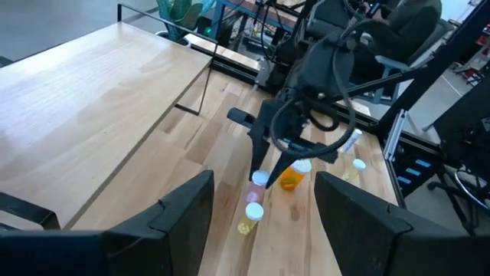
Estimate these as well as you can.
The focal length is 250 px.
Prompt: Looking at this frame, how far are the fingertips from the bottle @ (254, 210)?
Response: Something like 10.9 inches.

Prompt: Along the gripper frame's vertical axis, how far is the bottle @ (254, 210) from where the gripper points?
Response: Move the gripper 6.7 inches down.

